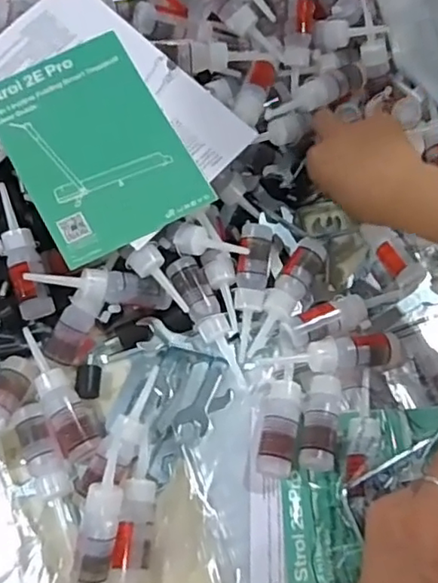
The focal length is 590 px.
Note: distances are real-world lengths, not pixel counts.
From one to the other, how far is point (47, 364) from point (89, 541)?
13.7 centimetres

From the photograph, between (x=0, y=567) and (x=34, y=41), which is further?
(x=34, y=41)

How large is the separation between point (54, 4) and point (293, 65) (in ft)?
0.699

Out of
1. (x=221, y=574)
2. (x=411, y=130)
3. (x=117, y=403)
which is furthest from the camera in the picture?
(x=411, y=130)

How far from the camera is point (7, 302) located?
487 mm

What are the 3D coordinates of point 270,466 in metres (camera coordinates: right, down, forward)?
(0.038, 0.129, 0.431)

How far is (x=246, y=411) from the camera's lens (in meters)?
0.461

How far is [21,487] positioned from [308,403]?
0.729 feet

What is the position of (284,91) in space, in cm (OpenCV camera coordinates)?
(6.1, -18.6, 55.3)

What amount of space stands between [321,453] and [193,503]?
0.330ft

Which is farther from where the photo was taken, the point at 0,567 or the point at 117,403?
the point at 117,403

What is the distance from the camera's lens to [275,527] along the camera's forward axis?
42.4 cm

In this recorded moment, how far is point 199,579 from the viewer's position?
1.353 ft

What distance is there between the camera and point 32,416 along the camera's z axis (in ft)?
1.481

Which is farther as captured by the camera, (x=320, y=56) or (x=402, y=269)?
(x=320, y=56)

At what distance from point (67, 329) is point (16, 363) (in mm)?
46

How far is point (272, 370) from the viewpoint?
472mm

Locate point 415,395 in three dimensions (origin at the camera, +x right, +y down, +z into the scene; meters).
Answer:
(0.156, 0.083, 0.462)

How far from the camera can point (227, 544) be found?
16.52 inches

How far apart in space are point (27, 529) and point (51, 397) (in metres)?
0.094

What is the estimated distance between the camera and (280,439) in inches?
17.23

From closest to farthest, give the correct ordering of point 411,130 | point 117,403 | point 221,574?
1. point 221,574
2. point 117,403
3. point 411,130

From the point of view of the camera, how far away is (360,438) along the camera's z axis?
425mm
